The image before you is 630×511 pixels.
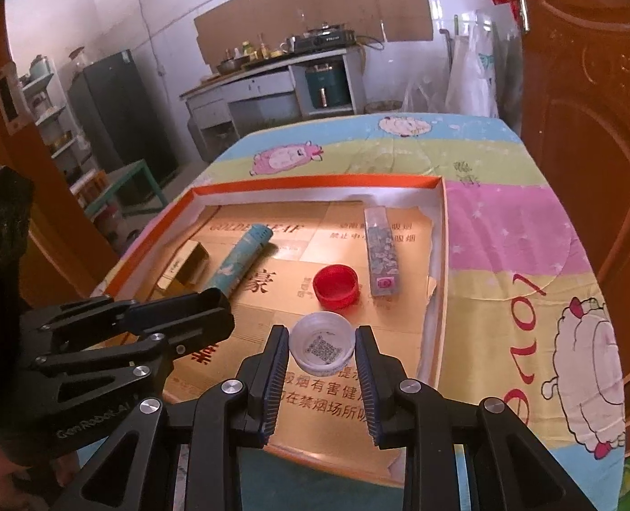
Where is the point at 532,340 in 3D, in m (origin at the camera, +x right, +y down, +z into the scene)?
(0.138, 0.054, 0.131)

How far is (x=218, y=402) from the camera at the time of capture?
66mm

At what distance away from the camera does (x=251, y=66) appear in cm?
137.0

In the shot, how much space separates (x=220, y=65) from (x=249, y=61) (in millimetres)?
210

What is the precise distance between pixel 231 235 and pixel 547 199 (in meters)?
0.34

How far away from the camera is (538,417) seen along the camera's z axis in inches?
3.85

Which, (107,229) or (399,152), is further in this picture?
(107,229)

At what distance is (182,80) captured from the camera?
200.1 cm

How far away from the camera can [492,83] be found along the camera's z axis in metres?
0.89

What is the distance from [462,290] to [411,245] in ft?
0.18

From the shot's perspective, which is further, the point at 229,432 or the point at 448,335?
the point at 448,335

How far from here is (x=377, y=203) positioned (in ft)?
0.84

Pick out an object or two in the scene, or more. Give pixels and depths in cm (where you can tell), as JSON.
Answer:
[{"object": "white cap", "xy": [323, 349], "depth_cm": 12.5}, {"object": "clear box", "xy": [381, 246]}, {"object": "red cap", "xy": [336, 286], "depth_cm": 19.2}]

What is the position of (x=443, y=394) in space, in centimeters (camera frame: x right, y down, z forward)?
(7.1, 7.7, 12.9)

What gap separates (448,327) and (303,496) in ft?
0.44

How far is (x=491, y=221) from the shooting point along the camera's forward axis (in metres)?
0.21

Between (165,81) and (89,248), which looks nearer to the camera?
(89,248)

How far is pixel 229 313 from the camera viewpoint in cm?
14.9
